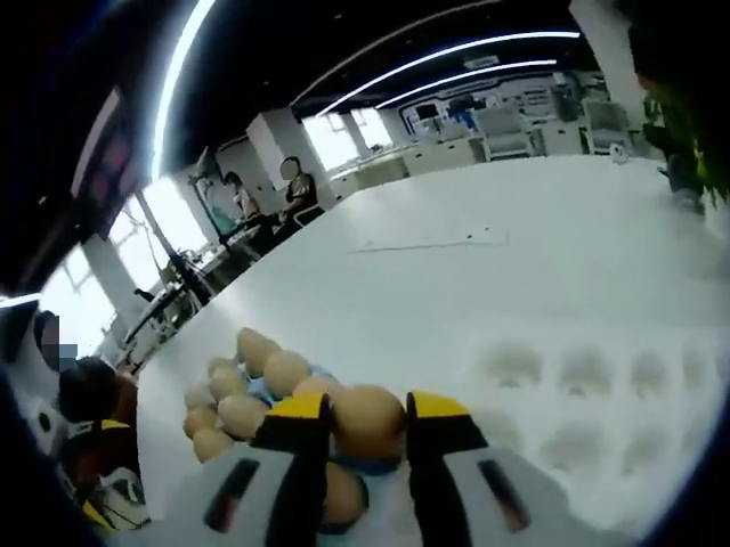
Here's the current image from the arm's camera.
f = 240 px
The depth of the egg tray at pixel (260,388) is 0.6 ft.
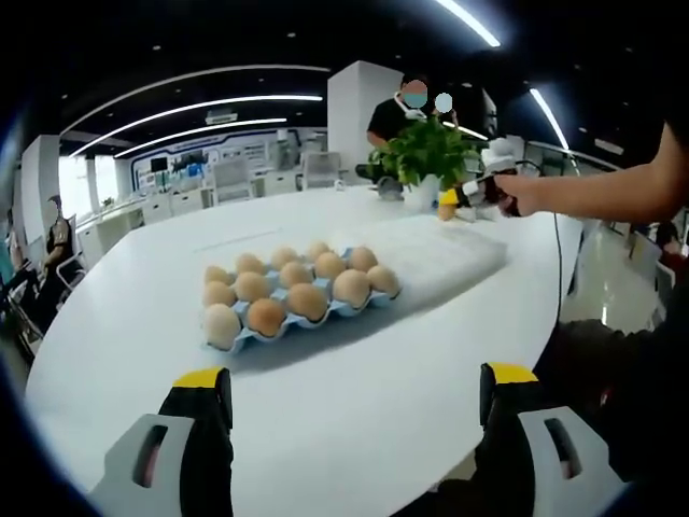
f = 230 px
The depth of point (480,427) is 0.4 ft.
